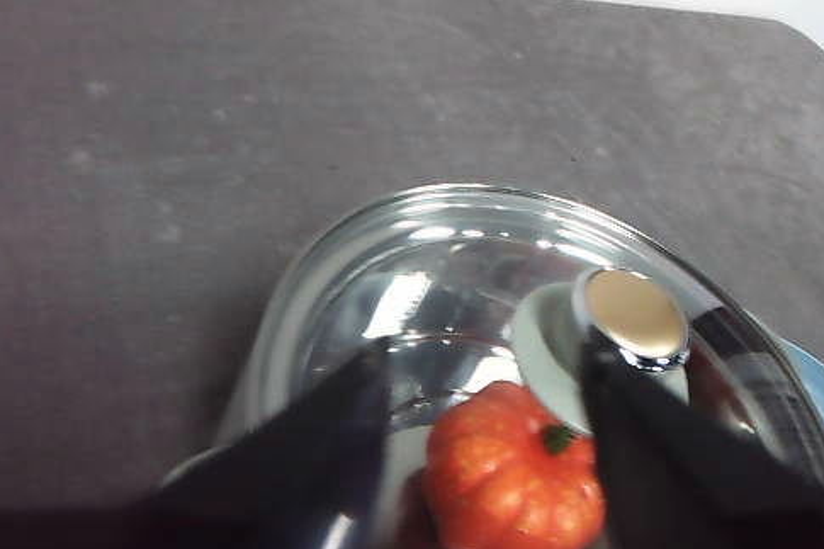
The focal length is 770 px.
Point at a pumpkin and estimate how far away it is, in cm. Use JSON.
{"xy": [515, 498], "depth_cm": 30.1}
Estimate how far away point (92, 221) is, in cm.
46.0
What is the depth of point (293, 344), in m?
0.29
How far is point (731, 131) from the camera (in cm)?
84.8
